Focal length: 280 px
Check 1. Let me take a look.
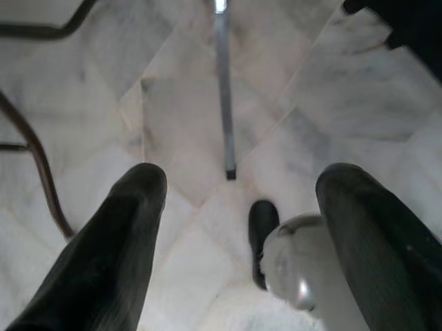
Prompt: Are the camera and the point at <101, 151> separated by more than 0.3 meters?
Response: Yes.

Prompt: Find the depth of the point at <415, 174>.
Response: It's roughly 0.636 meters from the lens.

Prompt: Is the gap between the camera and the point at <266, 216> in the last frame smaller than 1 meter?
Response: Yes.

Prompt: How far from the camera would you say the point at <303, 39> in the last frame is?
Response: That's 0.670 meters.

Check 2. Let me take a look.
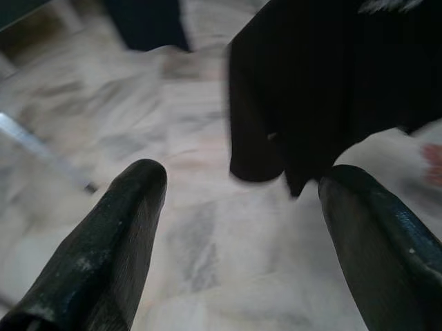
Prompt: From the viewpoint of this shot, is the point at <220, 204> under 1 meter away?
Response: Yes.

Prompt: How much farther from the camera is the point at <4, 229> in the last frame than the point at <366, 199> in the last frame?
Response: Something like 0.820 meters.

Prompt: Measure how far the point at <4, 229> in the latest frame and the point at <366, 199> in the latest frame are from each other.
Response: About 1.129 meters, straight-line.

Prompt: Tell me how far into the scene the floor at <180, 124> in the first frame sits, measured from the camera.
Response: Looks like 0.645 meters.

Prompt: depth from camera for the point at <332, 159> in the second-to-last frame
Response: I'd say 0.637 meters.

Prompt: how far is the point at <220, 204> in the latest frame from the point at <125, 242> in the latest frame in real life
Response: Estimated: 0.798 meters.

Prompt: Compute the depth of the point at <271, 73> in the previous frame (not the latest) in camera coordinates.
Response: Depth: 0.659 meters.

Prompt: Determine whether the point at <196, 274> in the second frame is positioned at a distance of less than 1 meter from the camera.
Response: Yes.

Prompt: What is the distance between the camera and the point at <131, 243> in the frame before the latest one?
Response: Depth: 0.063 meters.

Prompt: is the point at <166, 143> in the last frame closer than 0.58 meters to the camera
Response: No.

